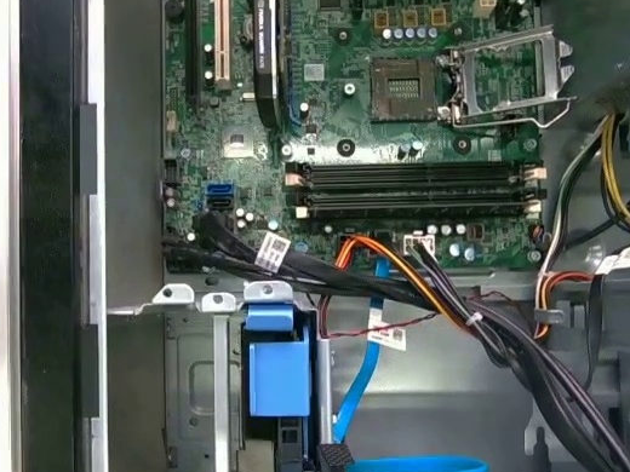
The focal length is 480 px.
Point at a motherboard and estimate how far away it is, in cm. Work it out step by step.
Location: (379, 105)
Opposite edges: (166, 127), (537, 127)
Apparent size = 537 - 166 = 371 px
Real size ≈ 23.8 cm
Depth = focal length × real size / apparent size = 480 × 23.8 / 371 = 30.8 cm
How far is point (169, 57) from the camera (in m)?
0.32
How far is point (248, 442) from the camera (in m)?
0.17
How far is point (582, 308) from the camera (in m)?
0.26
